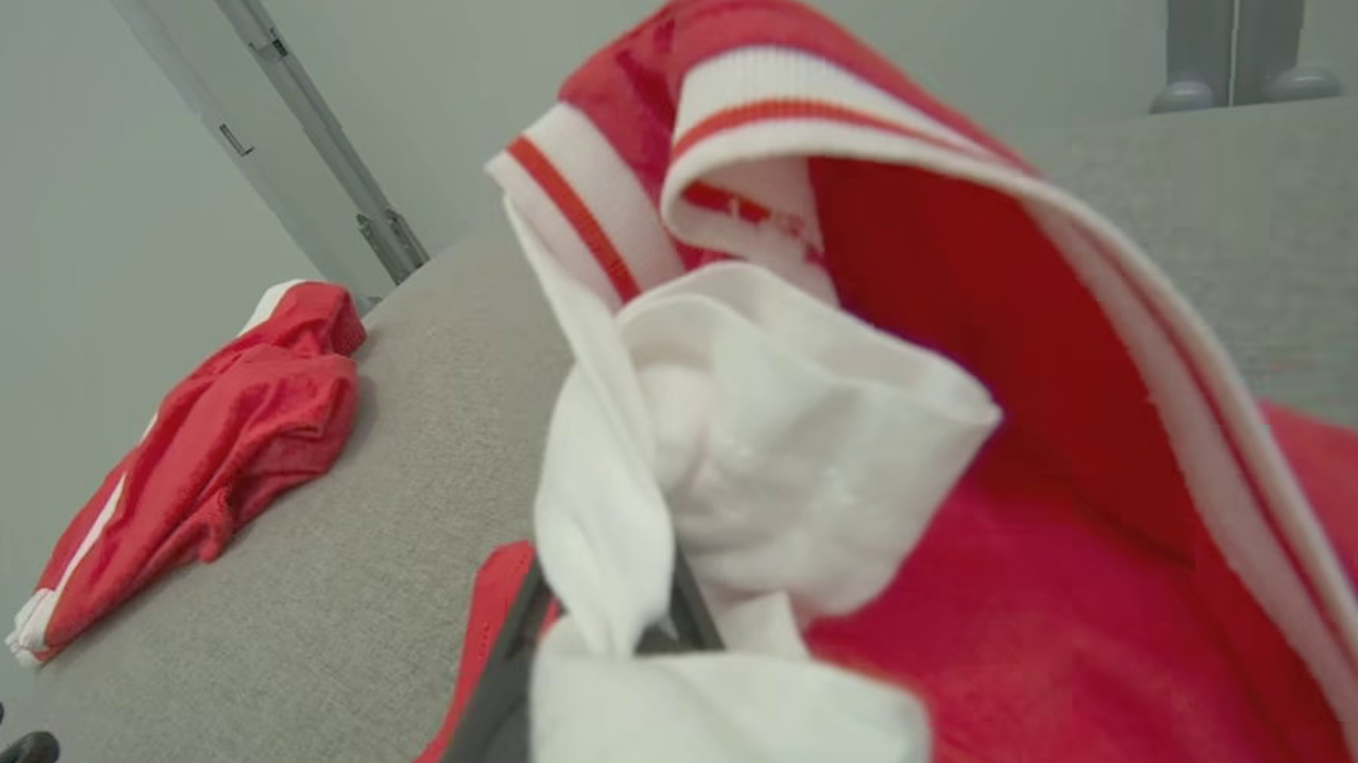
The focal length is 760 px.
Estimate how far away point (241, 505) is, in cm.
36.7
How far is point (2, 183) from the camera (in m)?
0.688
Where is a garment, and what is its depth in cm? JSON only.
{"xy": [251, 422], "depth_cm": 35.0}
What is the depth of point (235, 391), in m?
0.362
